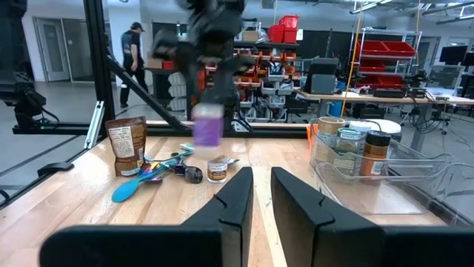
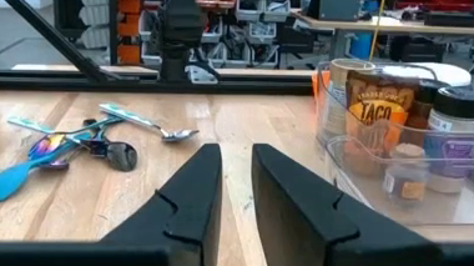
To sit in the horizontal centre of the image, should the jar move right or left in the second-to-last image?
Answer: left
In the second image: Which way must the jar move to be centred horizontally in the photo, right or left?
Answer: left
